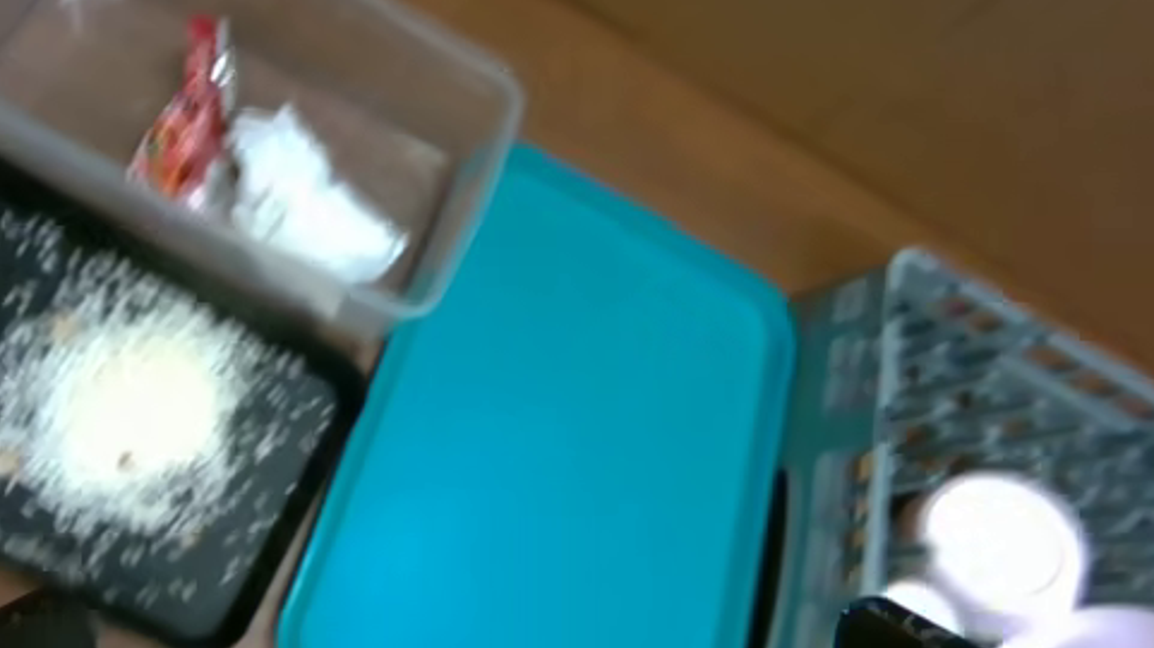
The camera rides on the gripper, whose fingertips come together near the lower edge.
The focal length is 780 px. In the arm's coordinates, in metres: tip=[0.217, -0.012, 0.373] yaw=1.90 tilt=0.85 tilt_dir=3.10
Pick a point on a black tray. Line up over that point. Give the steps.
Black tray: pixel (195, 625)
Spot straight below the gripper: (201, 612)
Gap right in the picture ~ -0.003 m
Gap up in the picture ~ -0.008 m
Picture right, in the arm's axes = (cos(yaw), sin(yaw)) = (cos(1.90), sin(1.90)) = (-0.323, 0.946)
Picture up, in the arm's axes = (-sin(yaw), cos(yaw)) = (-0.946, -0.323)
Move = gap right * picture right + gap up * picture up = -0.003 * (-0.323, 0.946) + (-0.008) * (-0.946, -0.323) = (0.009, 0.000) m
Target = tip + move = (0.217, -0.012) + (0.009, 0.000) = (0.226, -0.012) m
Length of the move = sqrt(0.009**2 + 0.000**2) = 0.009 m
Lined up before moving (within 0.02 m)? 0.009 < 0.02, so yes
